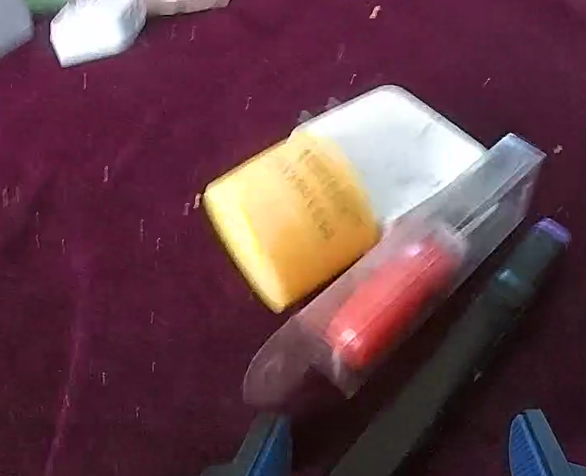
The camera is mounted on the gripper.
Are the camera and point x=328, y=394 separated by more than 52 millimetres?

Yes

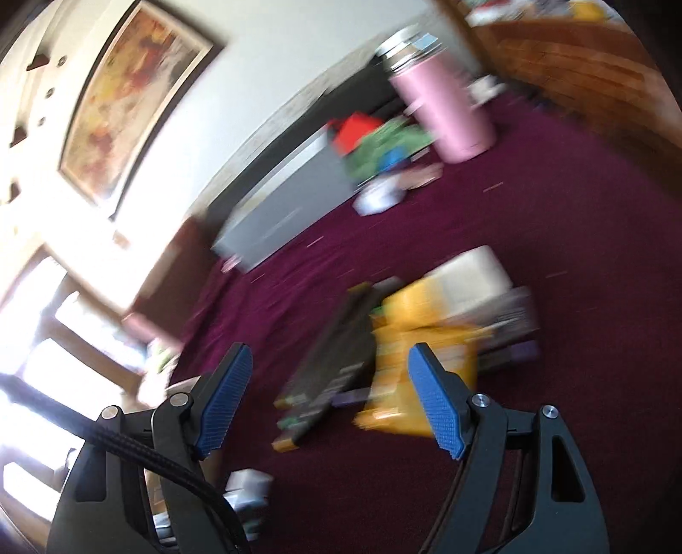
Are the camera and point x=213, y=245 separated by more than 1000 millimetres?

Yes

